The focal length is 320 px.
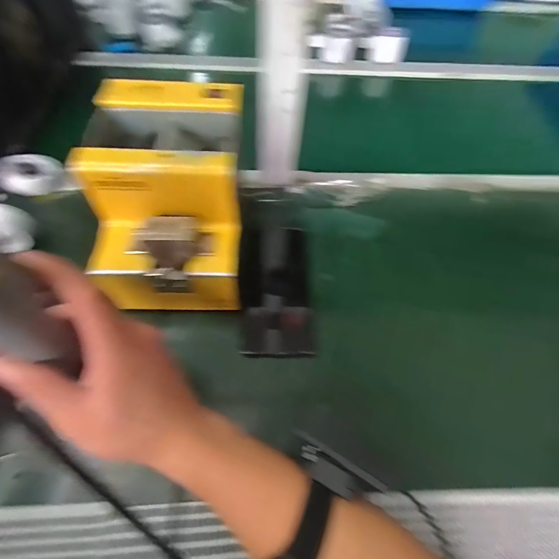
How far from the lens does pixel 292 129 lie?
0.371 m

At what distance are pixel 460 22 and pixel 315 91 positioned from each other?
1.980 ft

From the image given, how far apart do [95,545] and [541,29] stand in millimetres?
1322

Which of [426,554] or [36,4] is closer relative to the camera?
[426,554]

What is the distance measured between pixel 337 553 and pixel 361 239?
12.81 inches

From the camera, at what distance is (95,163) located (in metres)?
0.253

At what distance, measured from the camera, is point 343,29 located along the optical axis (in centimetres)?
60.9

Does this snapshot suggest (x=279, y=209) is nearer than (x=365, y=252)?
No

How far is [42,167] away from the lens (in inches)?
16.76

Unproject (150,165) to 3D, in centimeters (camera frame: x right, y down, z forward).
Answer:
(-10.5, -9.4, 26.1)

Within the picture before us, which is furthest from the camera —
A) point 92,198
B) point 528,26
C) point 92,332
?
point 528,26

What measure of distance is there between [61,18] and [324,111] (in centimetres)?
53.4

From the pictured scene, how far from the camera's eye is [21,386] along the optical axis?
0.210m

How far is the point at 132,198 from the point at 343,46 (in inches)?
22.70

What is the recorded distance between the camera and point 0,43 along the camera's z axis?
0.455 metres

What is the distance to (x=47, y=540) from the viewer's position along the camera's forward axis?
0.784 feet

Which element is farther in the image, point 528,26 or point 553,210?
point 528,26

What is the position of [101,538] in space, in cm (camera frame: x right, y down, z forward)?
(-13.7, 19.9, 24.5)

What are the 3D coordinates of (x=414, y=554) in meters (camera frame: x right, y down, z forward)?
(0.081, 0.166, 0.192)

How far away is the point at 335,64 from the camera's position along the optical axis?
0.651 m

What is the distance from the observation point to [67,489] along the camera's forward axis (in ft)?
0.819

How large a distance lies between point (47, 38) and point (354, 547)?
0.809 metres

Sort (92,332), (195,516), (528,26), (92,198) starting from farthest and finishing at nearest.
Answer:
(528,26) → (92,198) → (195,516) → (92,332)
